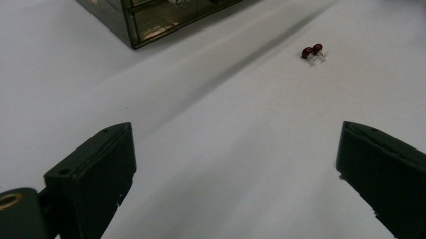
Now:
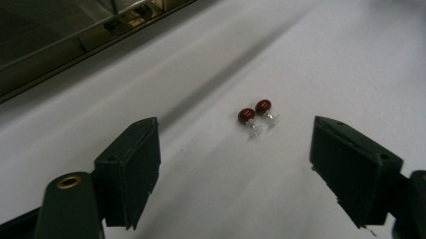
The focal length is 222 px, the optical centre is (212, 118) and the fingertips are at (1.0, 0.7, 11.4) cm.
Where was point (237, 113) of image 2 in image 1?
[300, 51]
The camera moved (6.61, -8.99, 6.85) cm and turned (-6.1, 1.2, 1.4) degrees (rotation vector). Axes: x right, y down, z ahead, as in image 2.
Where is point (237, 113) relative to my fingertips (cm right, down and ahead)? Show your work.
In image 1: (300, 51)
Lens distortion: small
With the camera's turn undone = (300, 51) rotated by (6.1, -1.2, -1.4) degrees = (296, 23)
Shift in y = 23 − 113 = -90 px
Pixels from centre = 23 − 118 = -95 px
Depth = (focal length × move down − pixels from centre × move ahead) ÷ shift = (222 × (-8.99) − (-95) × 6.85) ÷ (-90) = (-1995.78 − (-650.75)) ÷ (-90) = -1345.03 ÷ (-90) = 14.9 cm
Right of the camera = (x − centre x) × depth ÷ focal length = (237 − 212) × 14.9 ÷ 222 = 1.7 cm
Down from the camera = (y − centre y) × depth ÷ focal length = (113 − 118) × 14.9 ÷ 222 = -0.3 cm
From the fingertips = (right, down, depth) − fingertips = (1.7, -0.3, 14.9) − (1.0, 0.7, 11.4) = (0.7, -1.0, 3.5) cm
Between the fingers? no
